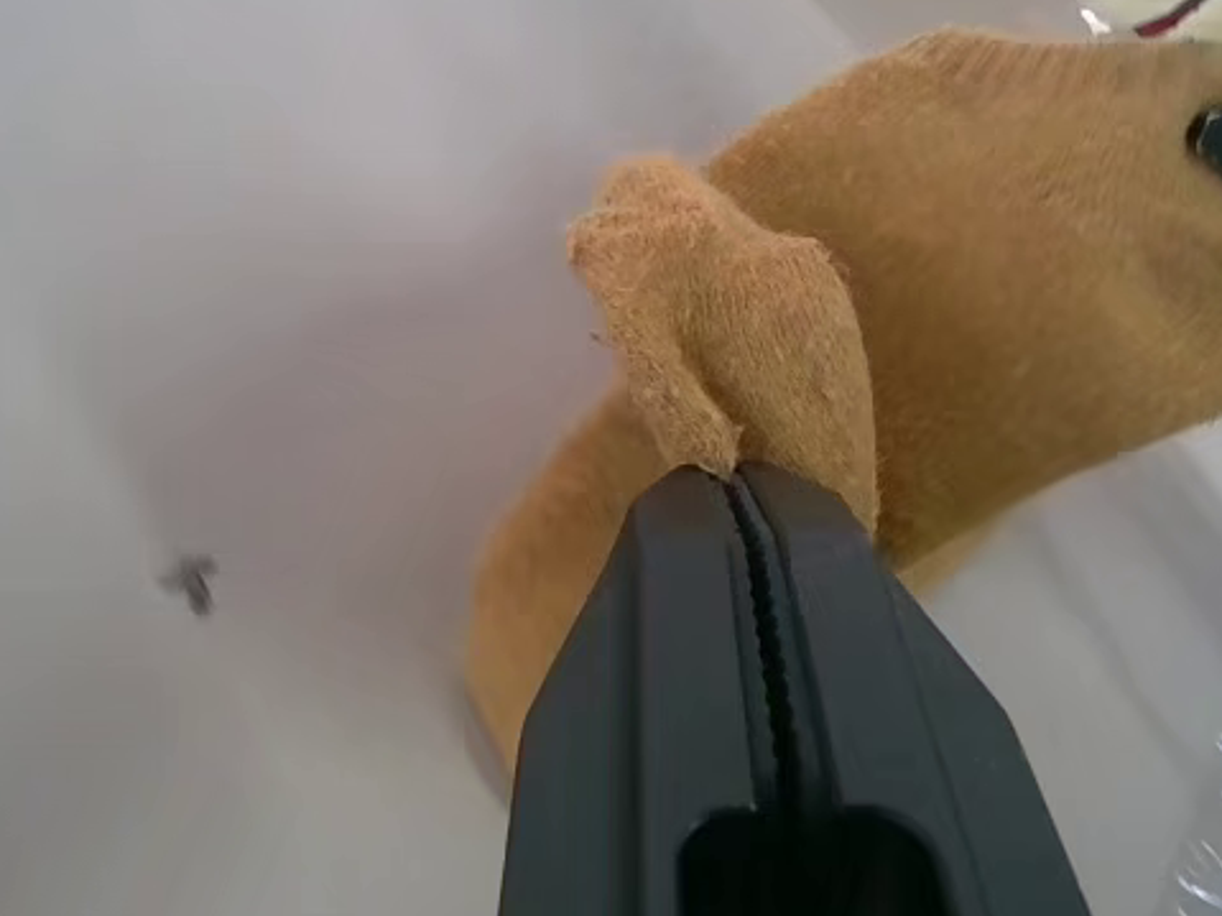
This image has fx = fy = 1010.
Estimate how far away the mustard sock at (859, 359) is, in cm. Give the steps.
Physical size ≈ 6.7 cm
Endpoints: (748, 134), (950, 544)
Size in the image = √((950 − 748)² + (544 − 134)²) = 457 px
Distance from the camera = focal length × physical size / size in the image = 1010 × 6.7 / 457 = 14.8 cm
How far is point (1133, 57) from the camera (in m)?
0.157
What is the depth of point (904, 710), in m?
0.064
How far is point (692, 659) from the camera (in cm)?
6.6
